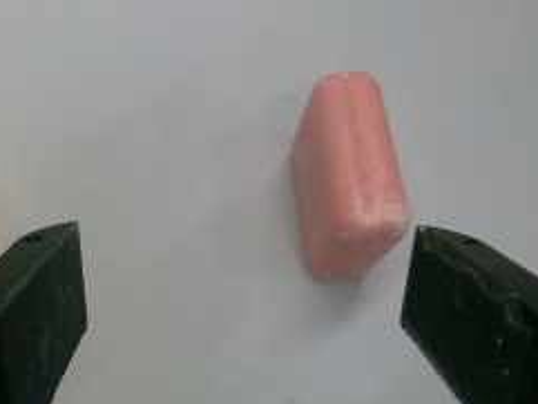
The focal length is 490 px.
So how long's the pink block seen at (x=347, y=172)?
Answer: 86 mm
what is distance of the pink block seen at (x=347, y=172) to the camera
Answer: 183 mm
